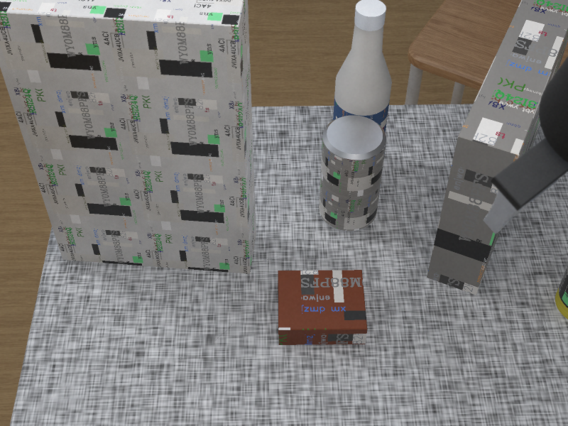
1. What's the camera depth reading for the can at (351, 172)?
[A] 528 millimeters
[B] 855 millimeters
B
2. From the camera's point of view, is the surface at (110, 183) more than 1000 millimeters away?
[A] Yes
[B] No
B
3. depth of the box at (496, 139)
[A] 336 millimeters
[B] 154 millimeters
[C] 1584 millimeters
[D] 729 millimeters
D
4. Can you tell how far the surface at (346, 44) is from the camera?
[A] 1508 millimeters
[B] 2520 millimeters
B
